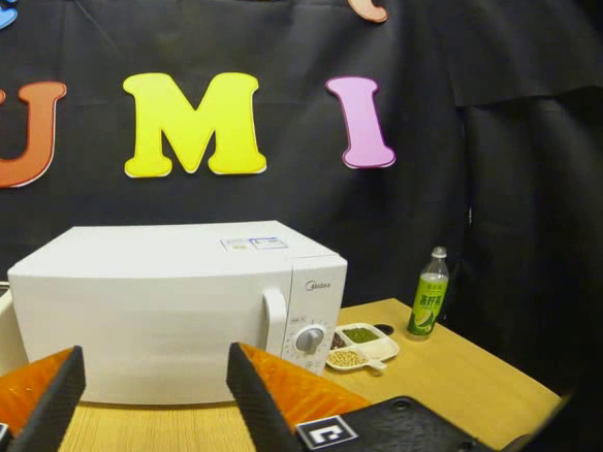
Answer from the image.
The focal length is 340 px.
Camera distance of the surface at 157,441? roughly 29.0 centimetres
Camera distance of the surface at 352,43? roughly 83.4 centimetres
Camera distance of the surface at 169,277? roughly 30.6 centimetres
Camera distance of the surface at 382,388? roughly 45.9 centimetres
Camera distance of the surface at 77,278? roughly 27.0 centimetres
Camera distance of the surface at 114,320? roughly 29.2 centimetres
